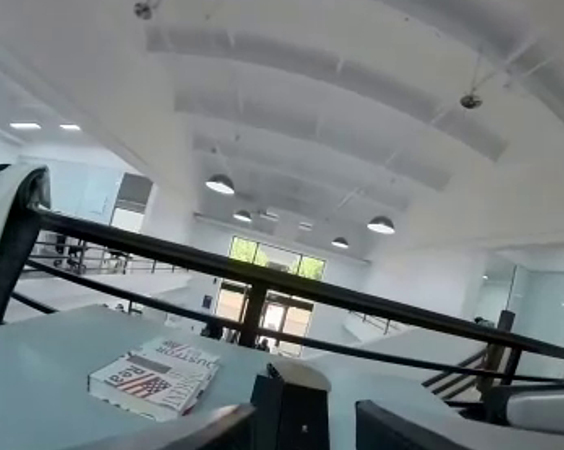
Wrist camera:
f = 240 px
Operator: How do the phone near (293, 445) and the point at (522, 151) compare, which is closer to the camera?
Robot: The phone near (293, 445)
Operator: Relative to the point at (262, 67), how far back does the point at (317, 150) sit?
Robot: 4 feet
Operator: Estimate depth: the point at (356, 161).
Robot: 16 feet
